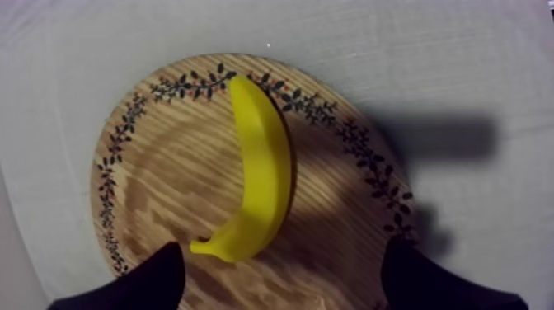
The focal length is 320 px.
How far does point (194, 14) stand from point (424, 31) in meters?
0.18

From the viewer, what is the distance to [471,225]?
0.22 m

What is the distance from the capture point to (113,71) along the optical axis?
279 mm

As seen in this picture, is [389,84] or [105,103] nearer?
[389,84]

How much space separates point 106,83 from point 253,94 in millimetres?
177

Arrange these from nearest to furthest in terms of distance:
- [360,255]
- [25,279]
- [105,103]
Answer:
[360,255], [105,103], [25,279]

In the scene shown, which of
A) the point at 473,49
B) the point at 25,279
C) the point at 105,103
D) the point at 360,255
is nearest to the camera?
the point at 473,49

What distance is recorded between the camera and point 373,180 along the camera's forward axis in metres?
0.22

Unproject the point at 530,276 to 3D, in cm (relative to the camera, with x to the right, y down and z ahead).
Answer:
(23.1, 10.8, 20.6)

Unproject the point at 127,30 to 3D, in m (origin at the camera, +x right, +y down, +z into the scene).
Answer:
(-0.142, -0.122, 0.263)

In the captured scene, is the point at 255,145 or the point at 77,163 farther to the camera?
the point at 77,163

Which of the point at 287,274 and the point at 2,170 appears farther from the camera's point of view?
the point at 2,170

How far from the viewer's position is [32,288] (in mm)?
394

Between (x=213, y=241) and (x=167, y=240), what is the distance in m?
0.07

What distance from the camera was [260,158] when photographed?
216 millimetres

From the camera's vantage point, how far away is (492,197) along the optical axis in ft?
0.68

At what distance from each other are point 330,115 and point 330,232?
9.0 cm

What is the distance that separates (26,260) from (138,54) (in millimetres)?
432

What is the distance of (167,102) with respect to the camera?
25.6 centimetres

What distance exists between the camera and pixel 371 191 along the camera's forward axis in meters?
0.22

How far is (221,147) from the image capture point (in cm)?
25.6

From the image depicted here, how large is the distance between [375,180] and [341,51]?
9.6 cm

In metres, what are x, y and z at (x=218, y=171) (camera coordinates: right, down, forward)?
(-0.048, 0.011, 0.262)
